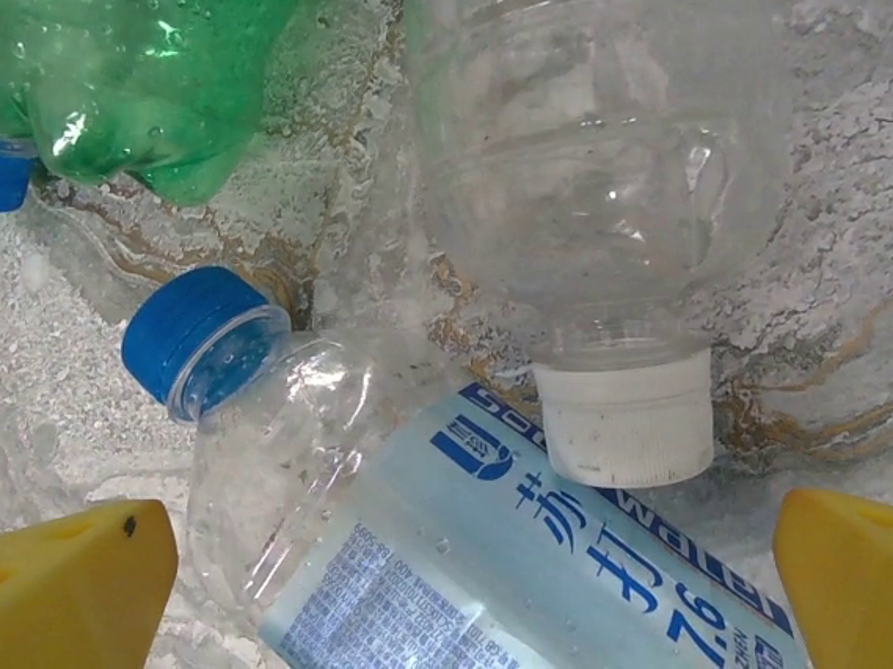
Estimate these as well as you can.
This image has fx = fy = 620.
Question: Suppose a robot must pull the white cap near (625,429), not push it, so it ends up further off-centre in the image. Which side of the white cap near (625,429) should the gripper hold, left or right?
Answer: right

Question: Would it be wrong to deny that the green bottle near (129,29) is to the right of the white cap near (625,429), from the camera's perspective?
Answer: no

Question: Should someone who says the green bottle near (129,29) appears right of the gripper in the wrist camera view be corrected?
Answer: yes

